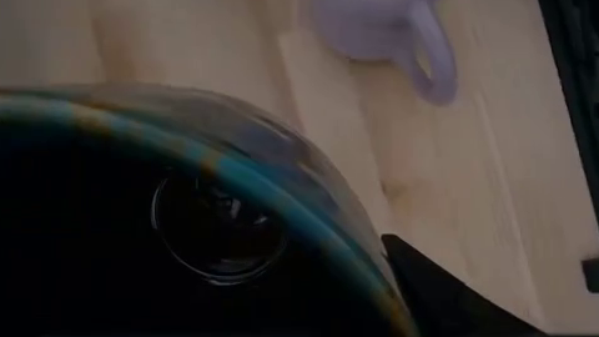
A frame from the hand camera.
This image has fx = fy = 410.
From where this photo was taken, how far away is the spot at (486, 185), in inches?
roughly 11.7 inches
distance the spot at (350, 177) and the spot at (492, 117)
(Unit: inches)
roughly 4.6 inches
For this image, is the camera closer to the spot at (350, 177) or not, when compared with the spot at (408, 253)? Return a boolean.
false
